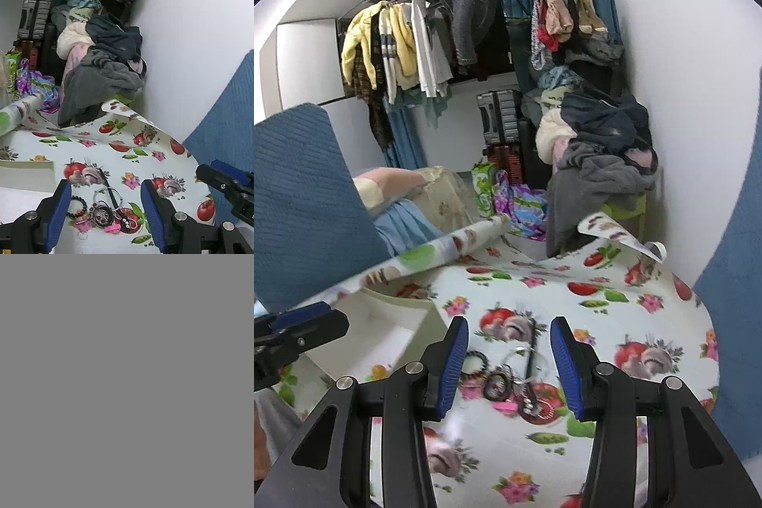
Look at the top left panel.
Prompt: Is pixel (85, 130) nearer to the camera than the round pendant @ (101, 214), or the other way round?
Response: the round pendant @ (101, 214)

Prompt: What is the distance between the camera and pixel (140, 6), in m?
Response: ~1.233 meters

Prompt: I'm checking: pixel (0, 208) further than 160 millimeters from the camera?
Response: yep

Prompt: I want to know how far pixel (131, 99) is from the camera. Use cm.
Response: ~85.8 centimeters

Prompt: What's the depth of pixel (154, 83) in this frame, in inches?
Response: ~38.9 inches

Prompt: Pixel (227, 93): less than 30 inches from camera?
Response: yep

